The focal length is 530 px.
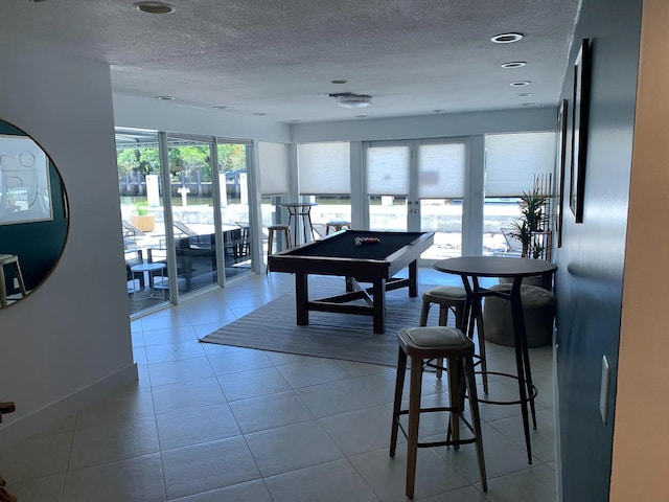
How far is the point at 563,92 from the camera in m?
4.70

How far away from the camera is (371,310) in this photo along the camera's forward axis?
532cm

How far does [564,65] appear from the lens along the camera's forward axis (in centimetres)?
420

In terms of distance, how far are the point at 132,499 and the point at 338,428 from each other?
1232 mm

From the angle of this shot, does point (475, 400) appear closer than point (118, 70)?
Yes

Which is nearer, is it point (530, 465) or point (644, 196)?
point (644, 196)

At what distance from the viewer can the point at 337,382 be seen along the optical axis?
3.99 metres

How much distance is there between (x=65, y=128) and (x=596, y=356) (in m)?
3.38

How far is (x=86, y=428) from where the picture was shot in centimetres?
334

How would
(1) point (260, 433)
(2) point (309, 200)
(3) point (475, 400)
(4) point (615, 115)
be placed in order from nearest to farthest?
(4) point (615, 115)
(3) point (475, 400)
(1) point (260, 433)
(2) point (309, 200)

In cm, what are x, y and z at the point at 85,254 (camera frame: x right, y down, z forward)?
(-173, 3, 365)

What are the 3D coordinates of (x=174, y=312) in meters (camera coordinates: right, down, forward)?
(-1.87, 0.71, 6.13)

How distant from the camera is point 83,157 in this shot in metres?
3.59

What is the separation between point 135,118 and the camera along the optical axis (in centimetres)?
568

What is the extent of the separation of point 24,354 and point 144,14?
7.03ft

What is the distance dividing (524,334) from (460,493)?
3.06 ft

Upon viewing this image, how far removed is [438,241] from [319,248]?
10.7ft

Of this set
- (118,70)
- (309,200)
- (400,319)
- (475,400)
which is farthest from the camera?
(309,200)

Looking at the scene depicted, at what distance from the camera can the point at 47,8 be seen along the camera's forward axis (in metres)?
2.47

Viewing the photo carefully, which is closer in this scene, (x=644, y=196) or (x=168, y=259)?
(x=644, y=196)

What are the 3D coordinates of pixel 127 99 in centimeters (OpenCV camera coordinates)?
(-217, -158, 550)

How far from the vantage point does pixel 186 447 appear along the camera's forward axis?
3.08 metres

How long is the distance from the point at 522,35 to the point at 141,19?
2.18m
